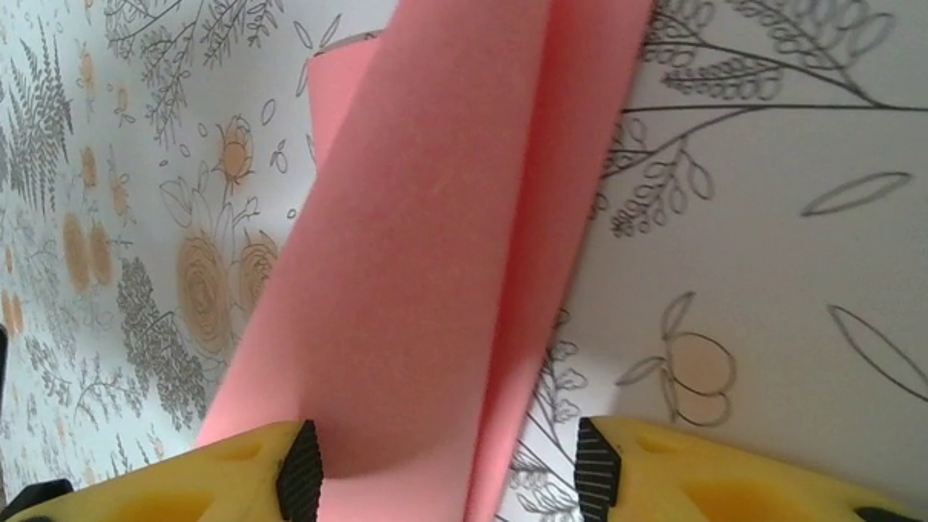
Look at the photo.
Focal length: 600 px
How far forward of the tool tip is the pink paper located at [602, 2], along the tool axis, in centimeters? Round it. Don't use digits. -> two centimetres
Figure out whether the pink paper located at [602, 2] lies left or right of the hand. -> right
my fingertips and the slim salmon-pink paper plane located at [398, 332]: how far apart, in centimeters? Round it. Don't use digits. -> two centimetres
